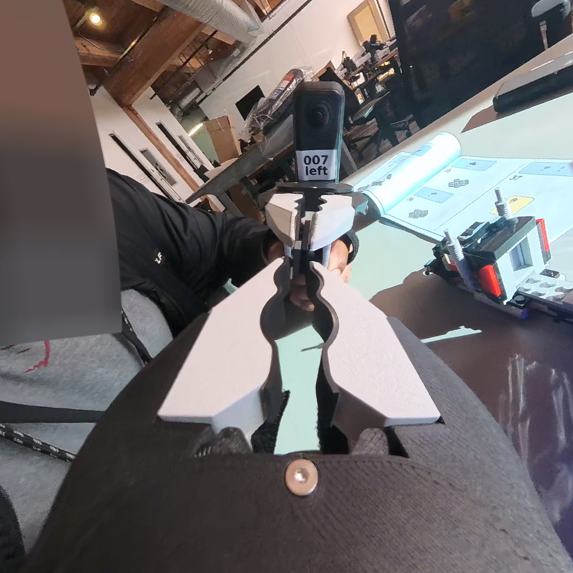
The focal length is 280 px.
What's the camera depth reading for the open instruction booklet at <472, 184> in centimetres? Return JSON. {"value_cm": 29.5}
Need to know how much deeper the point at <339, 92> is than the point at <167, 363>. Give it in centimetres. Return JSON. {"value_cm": 14.7}
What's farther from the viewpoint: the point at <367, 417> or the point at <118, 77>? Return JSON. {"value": "point at <118, 77>"}
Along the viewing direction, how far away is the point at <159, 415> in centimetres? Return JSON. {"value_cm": 6.6}
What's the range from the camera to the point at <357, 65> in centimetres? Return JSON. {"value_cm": 337.4}
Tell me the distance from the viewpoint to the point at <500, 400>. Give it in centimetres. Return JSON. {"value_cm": 14.5}
